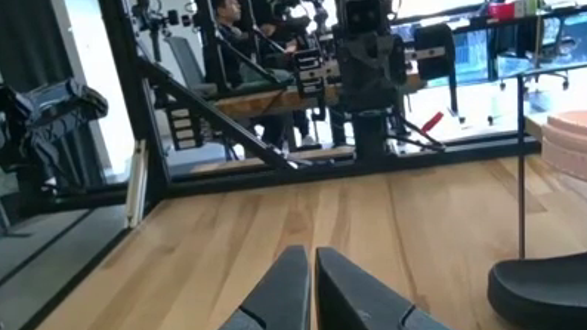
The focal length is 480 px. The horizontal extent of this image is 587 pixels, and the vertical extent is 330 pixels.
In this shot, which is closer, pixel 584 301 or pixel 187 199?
pixel 584 301

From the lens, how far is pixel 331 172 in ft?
2.508

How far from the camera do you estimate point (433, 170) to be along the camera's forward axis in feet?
2.381

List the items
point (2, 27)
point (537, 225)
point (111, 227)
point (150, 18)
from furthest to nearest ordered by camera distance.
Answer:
point (2, 27), point (150, 18), point (111, 227), point (537, 225)

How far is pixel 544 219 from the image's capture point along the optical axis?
0.523 meters

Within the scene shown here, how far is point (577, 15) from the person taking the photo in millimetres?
3845

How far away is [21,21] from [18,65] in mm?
301

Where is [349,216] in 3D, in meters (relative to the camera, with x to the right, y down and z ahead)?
(0.071, 0.066, 0.612)

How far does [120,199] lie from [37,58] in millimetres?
3043

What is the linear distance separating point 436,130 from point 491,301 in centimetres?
50.3

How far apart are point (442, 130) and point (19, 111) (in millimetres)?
707

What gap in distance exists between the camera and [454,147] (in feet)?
2.482

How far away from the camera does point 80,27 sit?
11.043 feet

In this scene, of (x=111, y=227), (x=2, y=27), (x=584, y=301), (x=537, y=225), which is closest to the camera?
(x=584, y=301)

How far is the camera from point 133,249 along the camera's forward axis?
0.622 m

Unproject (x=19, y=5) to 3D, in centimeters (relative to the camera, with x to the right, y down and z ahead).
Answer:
(-187.3, -109.2, 326.0)

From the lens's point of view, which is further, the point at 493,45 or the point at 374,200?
the point at 493,45

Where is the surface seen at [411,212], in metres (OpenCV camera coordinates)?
(0.144, 0.058, 0.593)

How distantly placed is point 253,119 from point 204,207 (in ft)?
3.548

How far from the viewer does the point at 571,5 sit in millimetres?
3812

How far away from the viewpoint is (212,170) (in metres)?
0.852

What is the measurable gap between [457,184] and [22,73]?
11.383 feet
